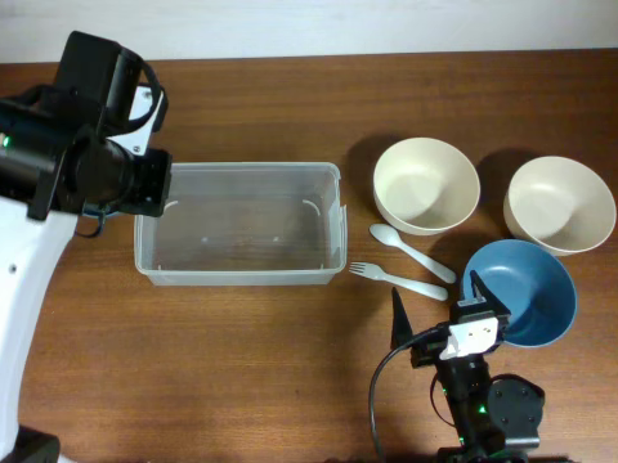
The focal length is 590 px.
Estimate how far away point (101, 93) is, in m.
0.453
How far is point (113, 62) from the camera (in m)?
0.461
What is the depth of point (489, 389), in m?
0.606
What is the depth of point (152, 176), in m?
0.565
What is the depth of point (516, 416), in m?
0.593
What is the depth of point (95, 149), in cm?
41.6
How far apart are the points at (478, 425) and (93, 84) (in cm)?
52.3
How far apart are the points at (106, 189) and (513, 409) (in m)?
0.457
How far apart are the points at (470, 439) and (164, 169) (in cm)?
45.5
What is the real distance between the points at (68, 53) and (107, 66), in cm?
3.0
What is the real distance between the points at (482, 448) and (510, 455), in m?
0.046
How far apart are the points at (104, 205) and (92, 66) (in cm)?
16.0
